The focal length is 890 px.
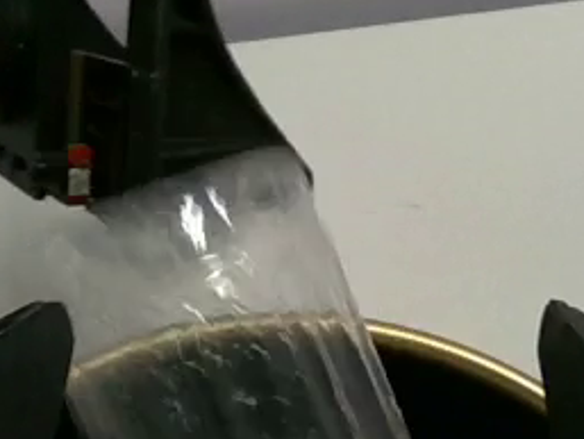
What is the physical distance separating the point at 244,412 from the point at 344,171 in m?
0.365

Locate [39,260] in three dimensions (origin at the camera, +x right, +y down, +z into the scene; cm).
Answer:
(-15.5, 2.5, 55.6)

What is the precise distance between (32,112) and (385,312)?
29.8 centimetres

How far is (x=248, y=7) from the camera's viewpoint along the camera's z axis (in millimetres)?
673

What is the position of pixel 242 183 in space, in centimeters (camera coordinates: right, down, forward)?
(-1.6, -1.2, 29.6)

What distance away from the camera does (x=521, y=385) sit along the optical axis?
0.219 meters

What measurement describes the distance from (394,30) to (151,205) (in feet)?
1.409

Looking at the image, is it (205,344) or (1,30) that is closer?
(205,344)

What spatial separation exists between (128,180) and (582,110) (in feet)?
1.428

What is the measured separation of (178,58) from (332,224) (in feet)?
0.975

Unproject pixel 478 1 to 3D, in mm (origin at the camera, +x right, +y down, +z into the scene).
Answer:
(150, -175, 708)

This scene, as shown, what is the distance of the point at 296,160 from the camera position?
31.8 cm

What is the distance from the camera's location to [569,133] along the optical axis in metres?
0.603

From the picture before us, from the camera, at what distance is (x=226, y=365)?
0.234 meters

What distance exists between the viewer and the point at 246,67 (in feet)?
2.131

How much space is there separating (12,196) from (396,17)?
32.6cm

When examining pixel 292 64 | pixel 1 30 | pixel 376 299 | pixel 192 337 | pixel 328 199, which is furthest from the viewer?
pixel 292 64

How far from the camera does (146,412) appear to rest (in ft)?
0.758

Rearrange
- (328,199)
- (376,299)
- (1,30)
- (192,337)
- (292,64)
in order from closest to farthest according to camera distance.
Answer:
1. (192,337)
2. (1,30)
3. (376,299)
4. (328,199)
5. (292,64)

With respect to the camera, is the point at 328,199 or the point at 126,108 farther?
the point at 328,199

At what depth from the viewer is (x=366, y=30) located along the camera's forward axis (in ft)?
2.189

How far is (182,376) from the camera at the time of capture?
232 mm

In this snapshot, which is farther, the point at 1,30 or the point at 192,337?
the point at 1,30
